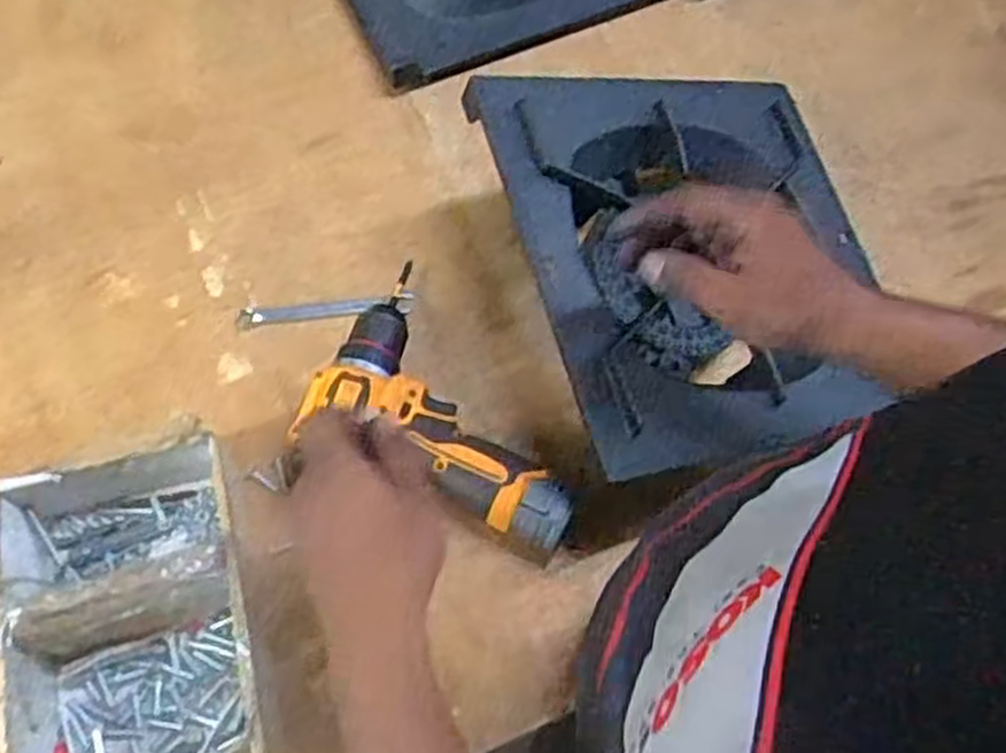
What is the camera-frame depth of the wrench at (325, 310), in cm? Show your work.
Edge pixels: (238, 319), (411, 302)
Real size across the view ≈ 14.0 cm
Size in pixels = √((411 - 238)² + (319 - 302)²) = 174 px
Focal length ≈ 910 px
Distance from the camera = focal length · real size / size in pixels = 910 · 14.0 / 174 = 73.2 cm
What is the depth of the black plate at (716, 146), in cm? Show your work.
Edge pixels: (603, 77), (749, 453)
Real size across the view ≈ 29.3 cm
Size in pixels = √((749 - 603)² + (453 - 77)²) = 403 px
Distance from the camera = focal length · real size / size in pixels = 910 · 29.3 / 403 = 66.2 cm
